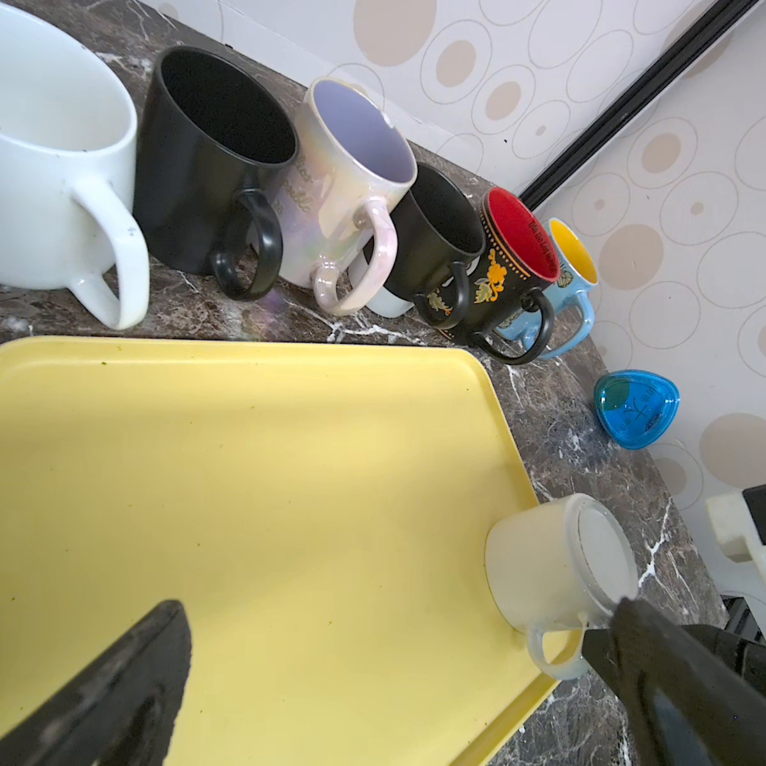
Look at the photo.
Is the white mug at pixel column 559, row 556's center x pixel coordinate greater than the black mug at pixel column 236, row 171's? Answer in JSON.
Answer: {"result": "yes"}
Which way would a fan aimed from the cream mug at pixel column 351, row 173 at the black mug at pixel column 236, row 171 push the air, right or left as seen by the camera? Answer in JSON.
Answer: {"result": "left"}
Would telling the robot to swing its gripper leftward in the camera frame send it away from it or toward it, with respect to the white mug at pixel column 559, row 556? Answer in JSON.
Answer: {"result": "away from it"}
